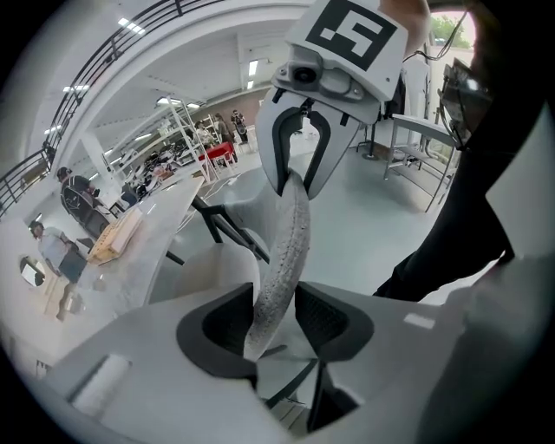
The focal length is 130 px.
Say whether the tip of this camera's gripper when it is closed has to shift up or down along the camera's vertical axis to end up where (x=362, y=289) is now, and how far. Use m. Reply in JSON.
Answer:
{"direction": "down", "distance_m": 0.404}

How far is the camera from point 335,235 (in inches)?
40.08

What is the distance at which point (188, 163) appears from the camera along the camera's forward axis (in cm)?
250.8

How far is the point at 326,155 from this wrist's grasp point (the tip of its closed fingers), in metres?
0.125

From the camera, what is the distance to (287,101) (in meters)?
0.102

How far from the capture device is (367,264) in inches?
30.86

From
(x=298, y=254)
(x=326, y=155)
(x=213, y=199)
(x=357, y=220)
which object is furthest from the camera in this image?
(x=213, y=199)

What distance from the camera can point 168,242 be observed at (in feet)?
0.710

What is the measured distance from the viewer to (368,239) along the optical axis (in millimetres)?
906

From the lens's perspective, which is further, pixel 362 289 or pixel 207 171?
pixel 207 171

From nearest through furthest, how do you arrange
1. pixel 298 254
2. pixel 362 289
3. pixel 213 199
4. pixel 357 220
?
pixel 298 254
pixel 362 289
pixel 357 220
pixel 213 199

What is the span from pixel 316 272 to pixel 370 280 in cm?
37.6

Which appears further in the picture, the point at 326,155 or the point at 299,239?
the point at 326,155

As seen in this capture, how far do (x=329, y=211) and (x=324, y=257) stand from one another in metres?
0.491

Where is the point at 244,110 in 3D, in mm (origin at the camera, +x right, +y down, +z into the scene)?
(-1340, -5113, 5040)

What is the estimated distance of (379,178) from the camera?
136.2 centimetres

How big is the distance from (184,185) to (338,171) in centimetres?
183.0

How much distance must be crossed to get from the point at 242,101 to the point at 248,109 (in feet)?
1.533

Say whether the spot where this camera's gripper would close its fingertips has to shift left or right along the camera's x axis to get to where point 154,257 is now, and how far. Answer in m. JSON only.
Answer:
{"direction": "left", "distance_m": 0.232}

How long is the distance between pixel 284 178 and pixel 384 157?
265.0 cm

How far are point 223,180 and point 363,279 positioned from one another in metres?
2.449

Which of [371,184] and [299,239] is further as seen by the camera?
[371,184]

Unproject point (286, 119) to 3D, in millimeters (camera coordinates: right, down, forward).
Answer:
(13, -101, 113)

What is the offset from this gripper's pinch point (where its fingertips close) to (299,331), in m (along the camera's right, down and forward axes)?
(0.146, 0.615, 0.513)

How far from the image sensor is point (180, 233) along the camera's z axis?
1496 mm

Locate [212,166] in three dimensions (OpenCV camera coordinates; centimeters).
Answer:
(-133.3, -115.0, 257.2)

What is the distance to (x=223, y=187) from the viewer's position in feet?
6.818
